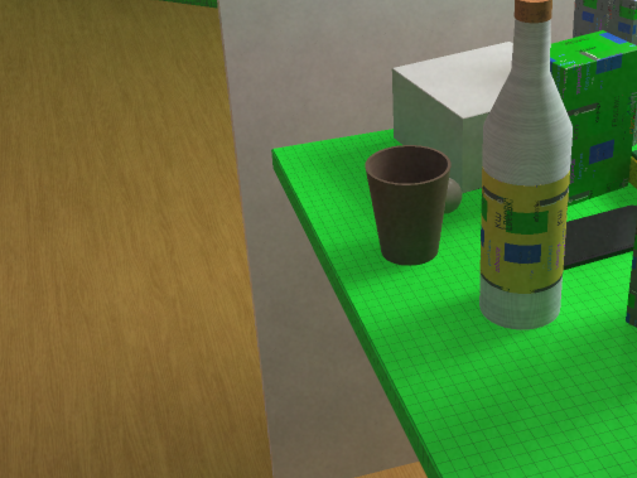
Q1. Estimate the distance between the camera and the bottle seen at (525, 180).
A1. 0.868 m

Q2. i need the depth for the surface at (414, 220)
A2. 1.015 m

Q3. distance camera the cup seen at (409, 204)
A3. 1.003 m

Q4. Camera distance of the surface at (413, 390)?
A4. 0.888 m

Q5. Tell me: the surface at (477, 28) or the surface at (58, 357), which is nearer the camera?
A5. the surface at (477, 28)

